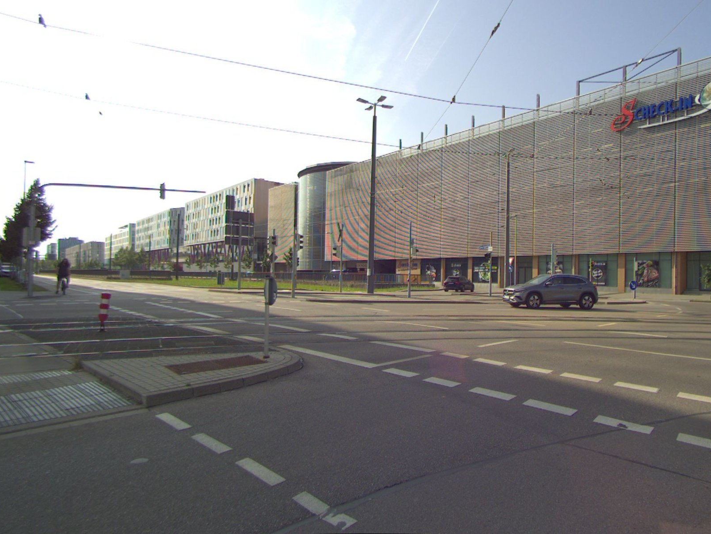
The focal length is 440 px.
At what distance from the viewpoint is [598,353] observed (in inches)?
295

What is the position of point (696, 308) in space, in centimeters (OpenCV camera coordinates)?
(1537, 180, 1917)

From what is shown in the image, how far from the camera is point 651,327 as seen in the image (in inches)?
443

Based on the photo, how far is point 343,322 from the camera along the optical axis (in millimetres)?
11580

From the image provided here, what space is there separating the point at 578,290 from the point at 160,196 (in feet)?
72.7

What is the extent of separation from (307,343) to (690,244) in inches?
1985

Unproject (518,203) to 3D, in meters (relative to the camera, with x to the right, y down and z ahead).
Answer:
(22.58, -8.47, 59.62)

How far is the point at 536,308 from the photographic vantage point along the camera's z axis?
17784 mm

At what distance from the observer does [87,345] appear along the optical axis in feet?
25.1

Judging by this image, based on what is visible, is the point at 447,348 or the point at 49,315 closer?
the point at 447,348

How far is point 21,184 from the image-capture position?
3218 cm

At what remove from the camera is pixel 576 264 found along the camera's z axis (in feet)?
176

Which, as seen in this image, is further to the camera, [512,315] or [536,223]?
[536,223]

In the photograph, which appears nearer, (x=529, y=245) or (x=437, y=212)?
(x=529, y=245)

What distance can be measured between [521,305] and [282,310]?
11187mm

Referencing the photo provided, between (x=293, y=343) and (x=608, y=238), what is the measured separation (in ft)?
171

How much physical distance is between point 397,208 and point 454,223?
1333 cm

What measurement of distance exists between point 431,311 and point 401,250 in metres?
62.1

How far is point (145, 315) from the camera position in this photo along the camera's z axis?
12992 millimetres

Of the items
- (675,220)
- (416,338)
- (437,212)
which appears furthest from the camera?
(437,212)

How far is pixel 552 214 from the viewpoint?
55.4 m

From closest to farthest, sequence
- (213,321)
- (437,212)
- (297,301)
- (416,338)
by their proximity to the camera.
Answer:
(416,338) < (213,321) < (297,301) < (437,212)

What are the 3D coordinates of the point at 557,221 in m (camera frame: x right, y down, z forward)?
(25.98, -5.58, 55.20)
